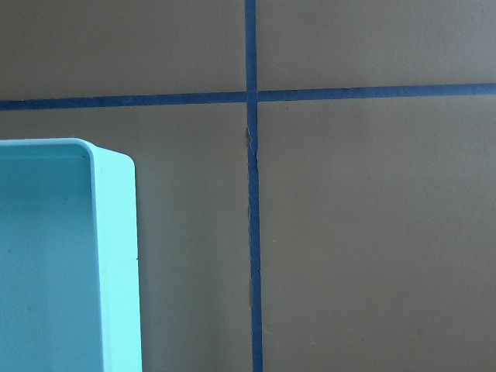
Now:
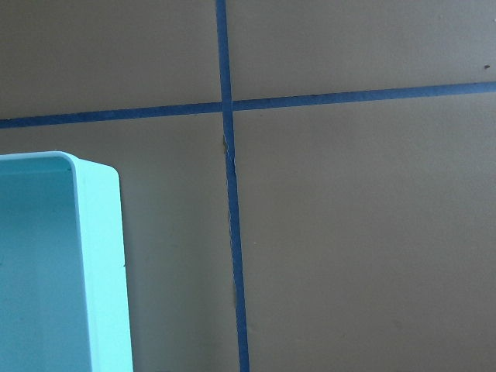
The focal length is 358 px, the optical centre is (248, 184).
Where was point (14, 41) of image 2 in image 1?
[29, 18]
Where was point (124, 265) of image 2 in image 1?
[137, 258]
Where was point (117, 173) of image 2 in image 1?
[133, 162]
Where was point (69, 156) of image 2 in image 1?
[87, 144]
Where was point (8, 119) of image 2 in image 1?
[21, 101]
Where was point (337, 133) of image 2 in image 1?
[367, 130]
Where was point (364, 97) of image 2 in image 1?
[398, 92]
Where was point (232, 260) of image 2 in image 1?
[250, 258]
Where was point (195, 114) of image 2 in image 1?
[218, 103]
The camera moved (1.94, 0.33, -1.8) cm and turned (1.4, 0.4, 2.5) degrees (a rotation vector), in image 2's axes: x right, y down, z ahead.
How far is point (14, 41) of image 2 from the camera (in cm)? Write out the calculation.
Match in image 1: (29, 18)
Lens distortion: small
Without the rotation = (29, 18) rotated by (-1.4, -0.4, -2.5) degrees = (21, 37)
Parallax in x = 21 - 14 = 7 px, too small to triangulate
Depth ~ 37.4 cm
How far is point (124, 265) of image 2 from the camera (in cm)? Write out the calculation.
Match in image 1: (137, 258)
Lens distortion: small
Without the rotation = (137, 258) rotated by (-1.4, -0.4, -2.5) degrees = (137, 272)
Parallax in x = 137 - 124 = 13 px
Pixels from centre = 137 - 248 = -111 px
Depth = (focal length * move right - pixels from centre * move ahead) / parallax = (358 * 1.94 - (-111) * (-1.8)) / 13 = (694.52 - 199.8) / 13 = 494.72 / 13 = 38.1 cm
